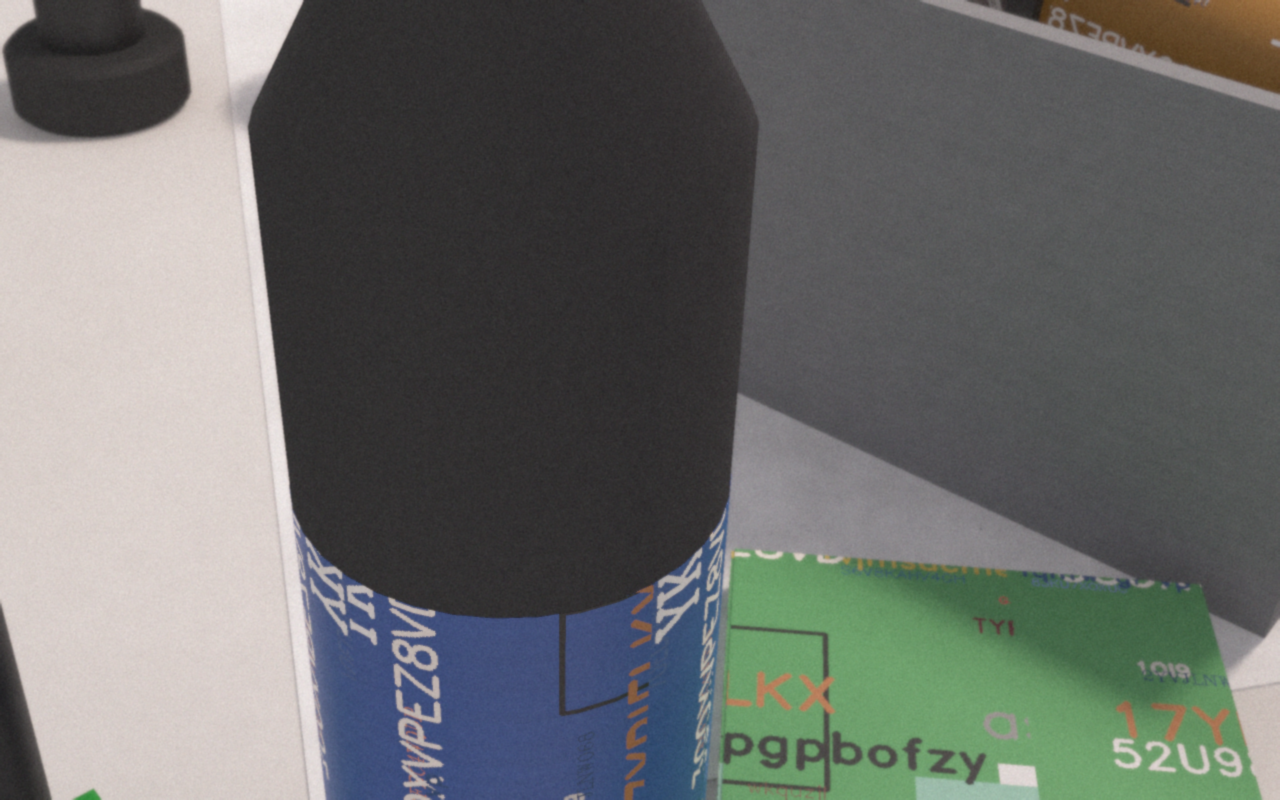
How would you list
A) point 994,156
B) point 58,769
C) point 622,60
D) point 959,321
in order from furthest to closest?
point 959,321, point 994,156, point 58,769, point 622,60

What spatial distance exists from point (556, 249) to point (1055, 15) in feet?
1.239

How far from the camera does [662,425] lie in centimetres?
28.6

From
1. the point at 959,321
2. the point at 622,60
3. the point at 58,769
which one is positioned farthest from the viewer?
the point at 959,321

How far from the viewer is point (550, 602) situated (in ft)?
0.975

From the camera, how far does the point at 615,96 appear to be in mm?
255

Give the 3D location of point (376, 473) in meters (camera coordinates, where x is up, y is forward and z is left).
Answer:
(-0.013, 0.285, 0.045)

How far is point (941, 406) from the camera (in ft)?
1.859

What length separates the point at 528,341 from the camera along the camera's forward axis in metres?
0.264

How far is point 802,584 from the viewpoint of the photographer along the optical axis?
1.690ft

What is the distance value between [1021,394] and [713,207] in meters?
0.297

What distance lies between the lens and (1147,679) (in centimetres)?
48.6

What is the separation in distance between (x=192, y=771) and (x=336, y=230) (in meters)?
0.259

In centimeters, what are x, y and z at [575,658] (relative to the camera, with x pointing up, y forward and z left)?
(-4.8, 30.7, 1.2)

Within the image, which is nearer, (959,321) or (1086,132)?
(1086,132)

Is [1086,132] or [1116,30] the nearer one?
[1086,132]

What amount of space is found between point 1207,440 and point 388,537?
305mm

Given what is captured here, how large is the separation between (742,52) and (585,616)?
29.8 centimetres

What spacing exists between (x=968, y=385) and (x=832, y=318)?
0.055 metres

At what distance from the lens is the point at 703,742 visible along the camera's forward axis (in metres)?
0.358

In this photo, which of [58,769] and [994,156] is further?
[994,156]

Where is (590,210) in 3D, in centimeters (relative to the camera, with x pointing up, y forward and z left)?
(2.9, 25.5, 0.8)

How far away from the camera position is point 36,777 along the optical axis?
1.261ft
